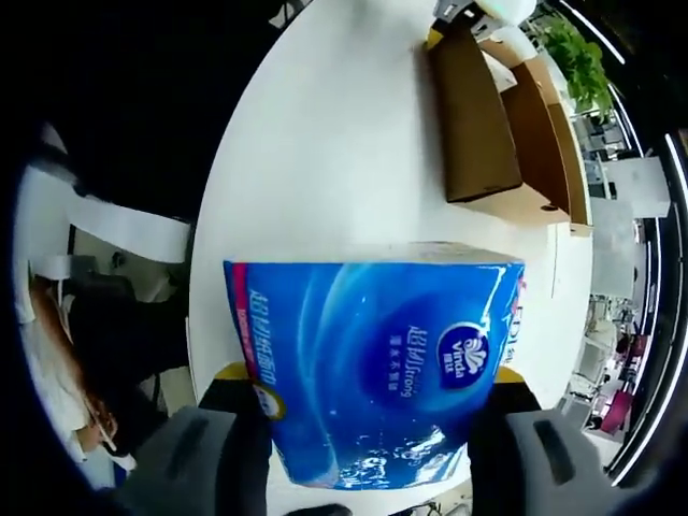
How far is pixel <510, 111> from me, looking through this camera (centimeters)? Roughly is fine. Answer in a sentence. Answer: From the viewpoint of this photo, pixel <510, 111> is 24 centimeters away.
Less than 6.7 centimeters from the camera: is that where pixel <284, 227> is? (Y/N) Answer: N.
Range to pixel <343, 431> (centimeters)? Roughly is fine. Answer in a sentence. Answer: The estimated depth of pixel <343, 431> from the camera is 6 centimeters.
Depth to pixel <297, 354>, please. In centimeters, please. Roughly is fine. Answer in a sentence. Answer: The distance between the lens and pixel <297, 354> is 6 centimeters.
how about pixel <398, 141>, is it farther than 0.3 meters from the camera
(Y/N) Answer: N.
